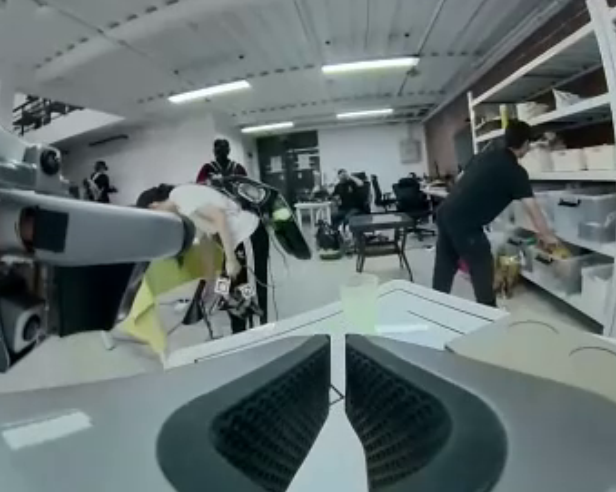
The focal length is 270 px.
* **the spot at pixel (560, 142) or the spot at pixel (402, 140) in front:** spot at pixel (560, 142)
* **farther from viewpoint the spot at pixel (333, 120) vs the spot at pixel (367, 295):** spot at pixel (333, 120)
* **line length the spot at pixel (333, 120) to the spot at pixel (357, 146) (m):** 0.69
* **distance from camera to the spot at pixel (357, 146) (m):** 4.94
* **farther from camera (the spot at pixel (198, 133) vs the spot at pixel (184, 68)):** spot at pixel (198, 133)
